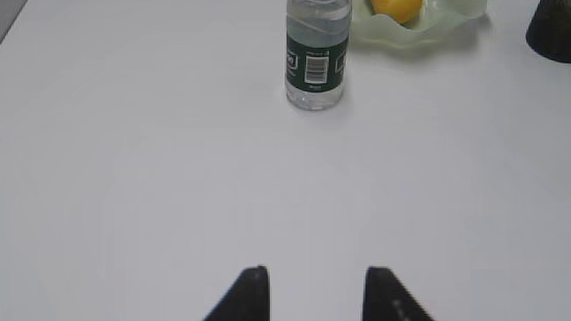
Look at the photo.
How far is the bottle from the end of the gripper fingers?
(1) 35.5 centimeters
(2) 13.0 centimeters
(3) 21.5 centimeters

(1)

